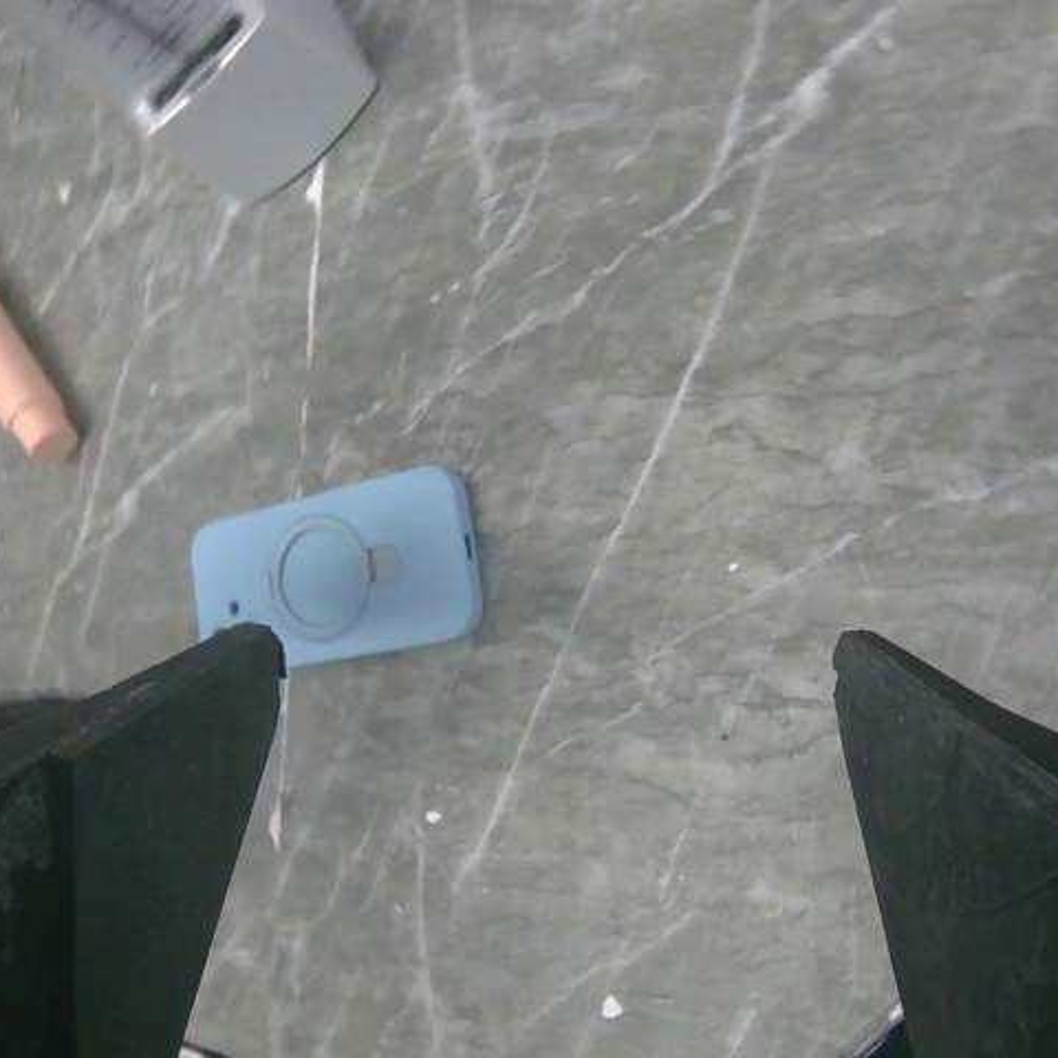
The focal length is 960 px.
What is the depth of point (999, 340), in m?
0.332
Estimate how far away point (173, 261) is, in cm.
49.1
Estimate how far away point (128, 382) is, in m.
0.500
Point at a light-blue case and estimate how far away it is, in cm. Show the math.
Position in the image: (347, 567)
Endpoints: (320, 494), (352, 656)
Size in the image = sqrt((352 - 320)^2 + (656 - 494)^2) = 165 px
Actual size: about 7.4 cm
Depth = focal length * actual size / size in the image = 960 * 7.4 / 165 = 43.1 cm
